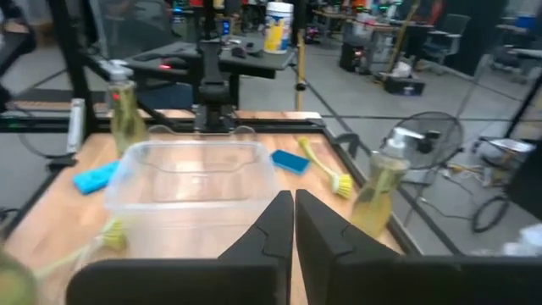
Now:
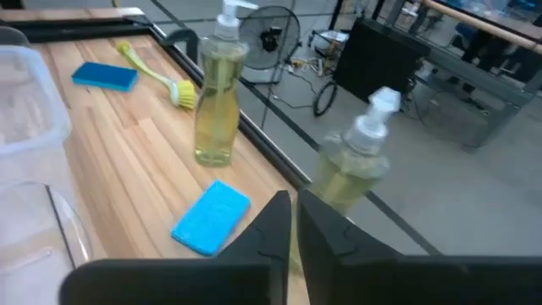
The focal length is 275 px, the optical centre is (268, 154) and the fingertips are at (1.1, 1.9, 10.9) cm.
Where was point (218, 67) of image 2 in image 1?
[381, 174]
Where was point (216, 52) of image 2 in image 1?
[382, 163]
